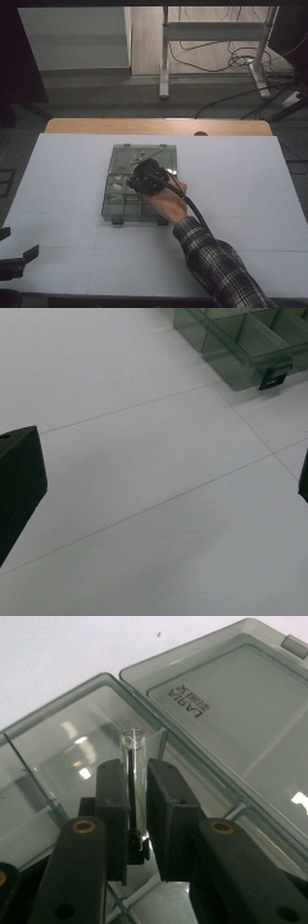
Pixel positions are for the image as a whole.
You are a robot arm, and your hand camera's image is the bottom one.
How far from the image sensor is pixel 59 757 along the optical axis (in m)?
0.17

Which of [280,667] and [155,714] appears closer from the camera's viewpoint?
[155,714]

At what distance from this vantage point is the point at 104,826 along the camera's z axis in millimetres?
70

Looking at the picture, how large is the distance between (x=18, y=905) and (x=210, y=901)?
1.61 inches

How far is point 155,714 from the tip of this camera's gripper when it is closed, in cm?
4.8

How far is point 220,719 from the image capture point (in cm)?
19.1

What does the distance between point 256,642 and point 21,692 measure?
7.24 inches

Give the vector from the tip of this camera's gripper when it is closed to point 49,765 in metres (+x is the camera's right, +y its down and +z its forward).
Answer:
(-0.055, -0.009, 0.054)

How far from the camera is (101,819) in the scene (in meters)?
0.08

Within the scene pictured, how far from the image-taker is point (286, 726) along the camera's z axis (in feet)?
0.64

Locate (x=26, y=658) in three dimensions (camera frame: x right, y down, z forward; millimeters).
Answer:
(-101, -89, 208)

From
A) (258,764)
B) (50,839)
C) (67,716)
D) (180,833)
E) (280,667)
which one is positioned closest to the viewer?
(180,833)

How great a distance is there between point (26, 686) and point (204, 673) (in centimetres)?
13.1

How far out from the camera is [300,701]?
0.673 ft

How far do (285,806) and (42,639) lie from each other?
0.21 meters

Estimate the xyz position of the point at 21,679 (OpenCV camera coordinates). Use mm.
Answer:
(-100, -69, 198)

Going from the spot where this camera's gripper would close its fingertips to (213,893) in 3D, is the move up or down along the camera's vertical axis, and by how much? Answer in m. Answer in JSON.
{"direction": "down", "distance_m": 0.020}

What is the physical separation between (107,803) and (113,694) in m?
0.10

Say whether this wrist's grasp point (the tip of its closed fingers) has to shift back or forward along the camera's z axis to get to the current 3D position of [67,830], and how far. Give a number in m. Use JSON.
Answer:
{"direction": "back", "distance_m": 0.046}

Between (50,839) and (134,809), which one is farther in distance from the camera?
(50,839)

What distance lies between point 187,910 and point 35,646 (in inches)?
8.58

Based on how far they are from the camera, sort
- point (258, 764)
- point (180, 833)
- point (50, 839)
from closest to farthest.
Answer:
1. point (180, 833)
2. point (50, 839)
3. point (258, 764)

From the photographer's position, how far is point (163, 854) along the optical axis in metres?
0.08

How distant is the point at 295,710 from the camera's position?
201 mm

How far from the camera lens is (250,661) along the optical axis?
0.721 ft

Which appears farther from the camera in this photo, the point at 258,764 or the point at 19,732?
the point at 258,764

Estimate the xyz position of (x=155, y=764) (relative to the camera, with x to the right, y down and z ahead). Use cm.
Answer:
(0.0, -0.2, 9.9)
